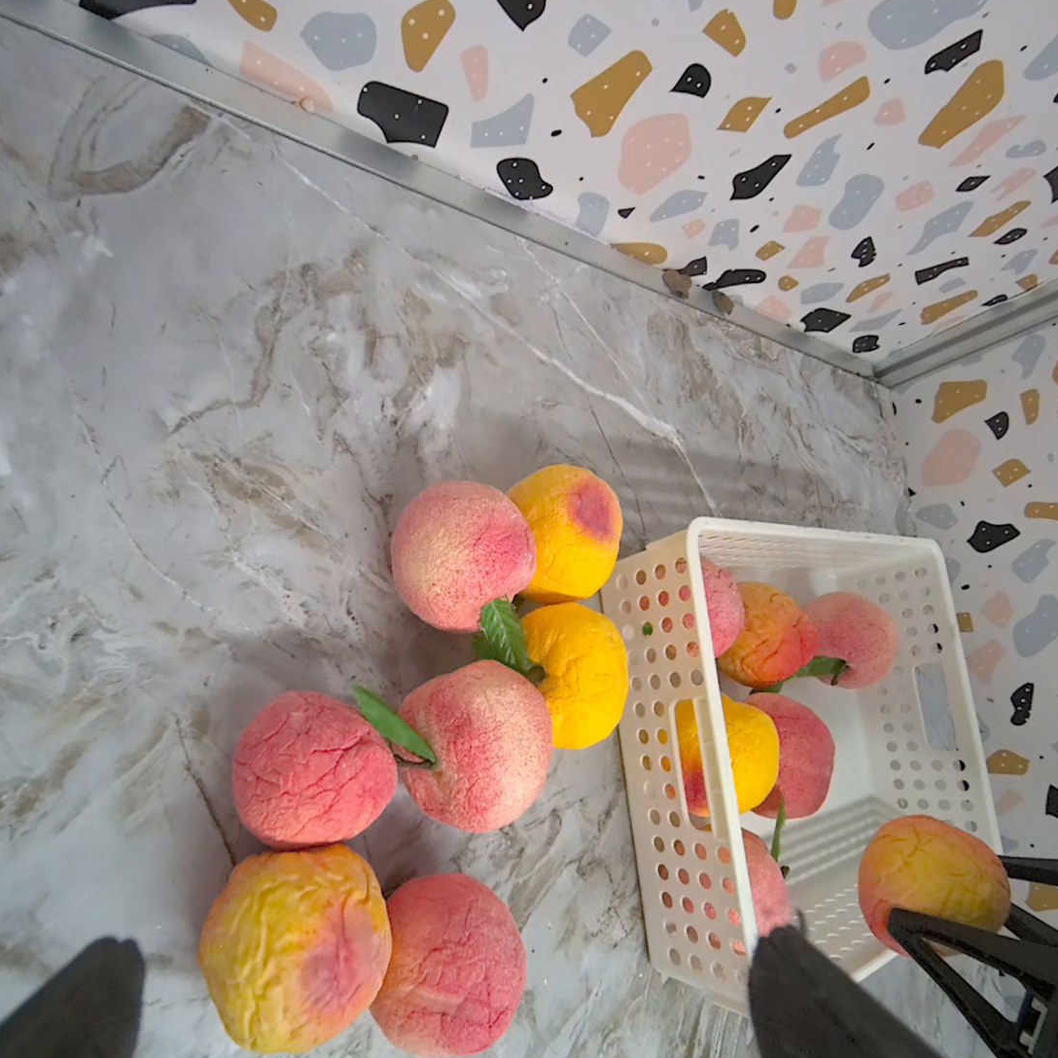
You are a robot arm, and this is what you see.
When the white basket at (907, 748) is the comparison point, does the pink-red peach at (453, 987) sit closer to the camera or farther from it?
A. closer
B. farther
A
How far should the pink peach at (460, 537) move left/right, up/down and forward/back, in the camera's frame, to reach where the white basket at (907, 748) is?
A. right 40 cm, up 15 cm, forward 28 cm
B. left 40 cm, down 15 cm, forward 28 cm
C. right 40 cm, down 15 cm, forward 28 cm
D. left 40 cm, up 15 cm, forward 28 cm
C
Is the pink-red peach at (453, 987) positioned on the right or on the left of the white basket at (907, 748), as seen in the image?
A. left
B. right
A
